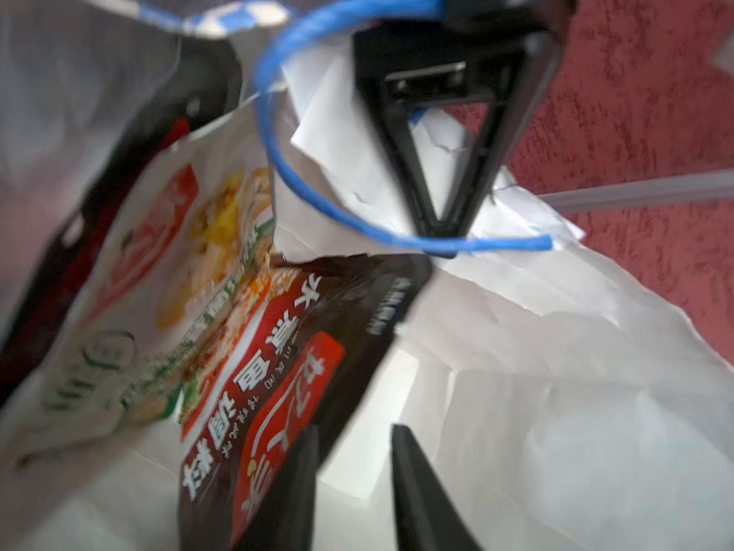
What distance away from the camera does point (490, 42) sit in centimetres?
9.2

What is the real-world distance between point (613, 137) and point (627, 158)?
0.182ft

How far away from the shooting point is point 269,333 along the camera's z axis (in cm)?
19.8

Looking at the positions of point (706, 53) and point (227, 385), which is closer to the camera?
point (227, 385)

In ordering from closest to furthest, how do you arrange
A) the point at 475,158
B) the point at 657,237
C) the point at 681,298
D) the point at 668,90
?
the point at 475,158 → the point at 668,90 → the point at 681,298 → the point at 657,237

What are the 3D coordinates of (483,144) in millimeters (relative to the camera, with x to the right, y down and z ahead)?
(40, -43, 110)

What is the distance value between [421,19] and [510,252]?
86 millimetres

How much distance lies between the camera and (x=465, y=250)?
0.130 m

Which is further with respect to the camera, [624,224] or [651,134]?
[624,224]

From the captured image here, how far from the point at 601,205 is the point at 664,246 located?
5.18 inches

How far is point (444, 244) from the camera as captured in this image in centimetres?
12.9

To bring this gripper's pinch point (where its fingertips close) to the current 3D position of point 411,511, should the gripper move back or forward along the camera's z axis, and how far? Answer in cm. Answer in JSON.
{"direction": "back", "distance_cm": 2.8}

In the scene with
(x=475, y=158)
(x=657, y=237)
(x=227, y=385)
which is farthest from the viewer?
(x=657, y=237)

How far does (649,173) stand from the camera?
597 millimetres

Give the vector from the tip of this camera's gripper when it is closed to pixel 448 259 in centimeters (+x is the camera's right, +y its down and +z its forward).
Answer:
(4.1, -5.6, 4.6)

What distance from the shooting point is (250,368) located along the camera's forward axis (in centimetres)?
19.2

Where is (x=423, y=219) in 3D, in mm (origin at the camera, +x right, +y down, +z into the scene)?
(24, -23, 137)

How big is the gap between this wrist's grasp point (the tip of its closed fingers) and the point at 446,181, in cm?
9.8

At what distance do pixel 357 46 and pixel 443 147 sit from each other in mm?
47

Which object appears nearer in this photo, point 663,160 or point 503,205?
point 503,205

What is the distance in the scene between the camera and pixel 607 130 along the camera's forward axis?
0.557 meters

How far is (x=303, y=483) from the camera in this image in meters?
0.072

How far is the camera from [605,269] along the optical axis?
135 millimetres

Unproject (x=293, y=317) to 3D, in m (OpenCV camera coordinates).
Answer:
(-0.045, 0.024, 0.187)

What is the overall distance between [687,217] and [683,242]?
0.049 metres

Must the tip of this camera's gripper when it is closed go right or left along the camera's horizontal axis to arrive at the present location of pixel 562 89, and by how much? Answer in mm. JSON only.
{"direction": "right", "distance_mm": 326}

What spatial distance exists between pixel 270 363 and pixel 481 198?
0.139m
